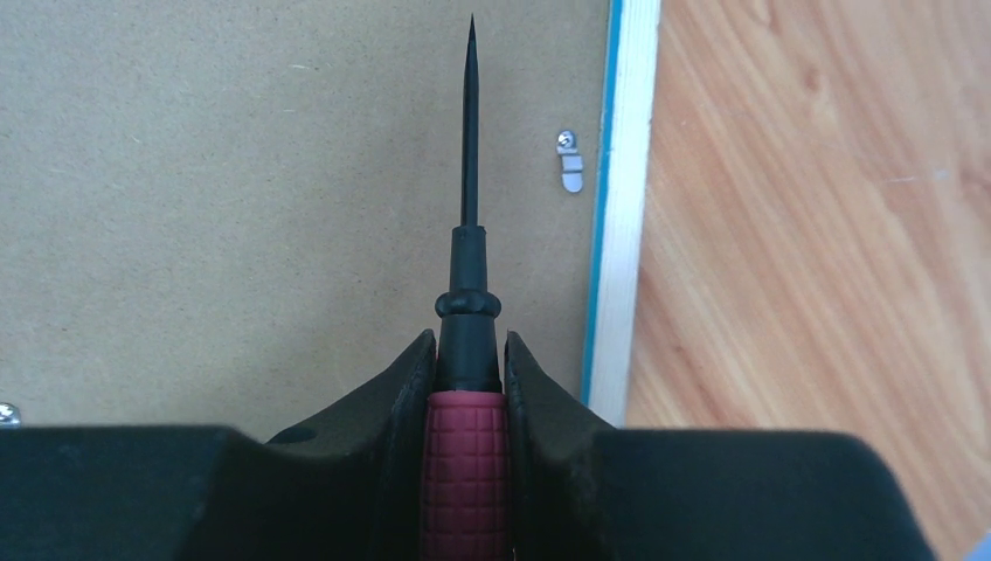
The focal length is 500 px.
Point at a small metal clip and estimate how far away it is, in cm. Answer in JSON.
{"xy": [573, 166], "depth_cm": 18.7}
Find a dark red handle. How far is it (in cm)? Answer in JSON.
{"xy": [465, 456], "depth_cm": 10.4}
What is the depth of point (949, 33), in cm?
22.2
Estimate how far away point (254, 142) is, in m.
0.16
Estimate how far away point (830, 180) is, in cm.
21.9
